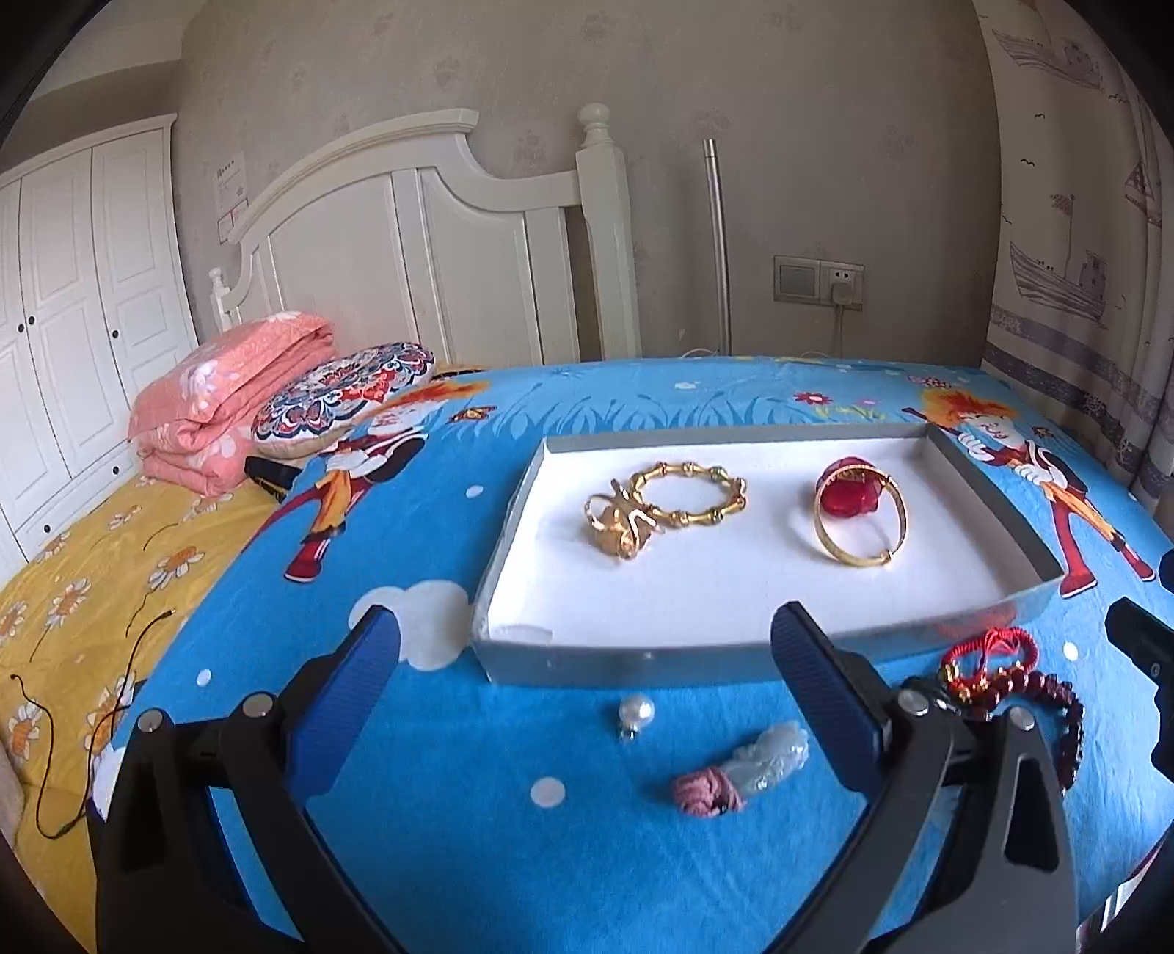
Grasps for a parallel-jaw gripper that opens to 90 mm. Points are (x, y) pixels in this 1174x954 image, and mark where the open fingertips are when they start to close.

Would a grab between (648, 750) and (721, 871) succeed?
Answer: Yes

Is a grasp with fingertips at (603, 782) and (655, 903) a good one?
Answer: No

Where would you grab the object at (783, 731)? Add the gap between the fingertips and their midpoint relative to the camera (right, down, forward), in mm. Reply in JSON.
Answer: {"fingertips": [[639, 820], [827, 721]], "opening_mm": 79, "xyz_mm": [55, 101, 127]}

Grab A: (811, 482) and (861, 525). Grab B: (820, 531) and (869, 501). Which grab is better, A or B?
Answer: A

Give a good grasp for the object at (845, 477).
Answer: [[793, 503], [922, 541]]

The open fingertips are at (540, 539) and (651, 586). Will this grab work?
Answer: No

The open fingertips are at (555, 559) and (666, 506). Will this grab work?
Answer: No

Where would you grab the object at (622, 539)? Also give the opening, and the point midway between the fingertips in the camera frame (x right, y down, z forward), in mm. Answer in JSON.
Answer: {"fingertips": [[579, 525], [659, 548]], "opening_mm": 50, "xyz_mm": [18, 29, 245]}

